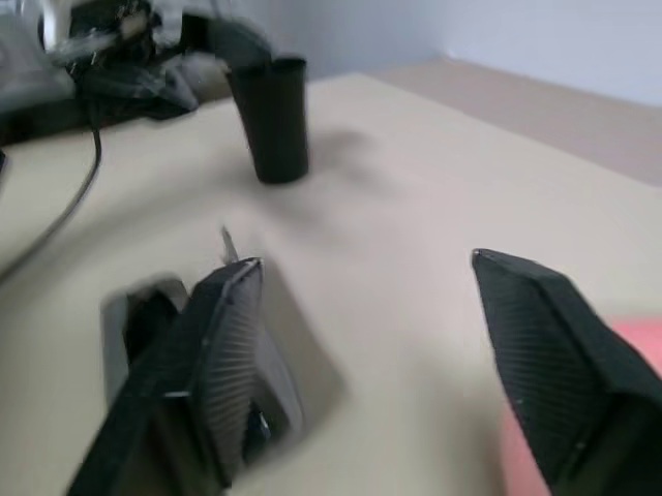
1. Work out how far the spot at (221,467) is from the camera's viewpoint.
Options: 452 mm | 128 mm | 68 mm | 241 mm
68 mm
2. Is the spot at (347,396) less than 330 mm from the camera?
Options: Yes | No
Yes
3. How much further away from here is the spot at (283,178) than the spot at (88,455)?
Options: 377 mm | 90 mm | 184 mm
377 mm
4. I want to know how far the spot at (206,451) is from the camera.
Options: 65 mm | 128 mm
65 mm
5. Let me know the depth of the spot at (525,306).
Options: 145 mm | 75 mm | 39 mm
75 mm
